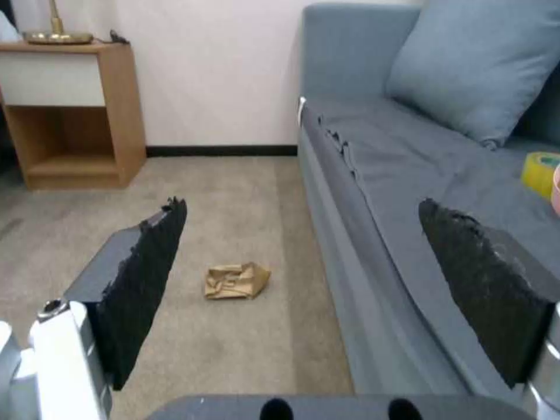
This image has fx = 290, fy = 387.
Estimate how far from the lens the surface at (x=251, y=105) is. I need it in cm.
The surface at (x=251, y=105) sits about 151.3 centimetres away.
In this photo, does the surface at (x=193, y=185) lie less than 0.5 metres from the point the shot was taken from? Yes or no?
No
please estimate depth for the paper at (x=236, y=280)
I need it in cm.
Roughly 79.4 centimetres.
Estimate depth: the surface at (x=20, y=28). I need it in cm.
I'd say 130.2 centimetres.
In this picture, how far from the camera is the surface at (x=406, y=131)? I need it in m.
Depth: 0.829 metres.
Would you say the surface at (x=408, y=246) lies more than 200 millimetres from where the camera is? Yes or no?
Yes
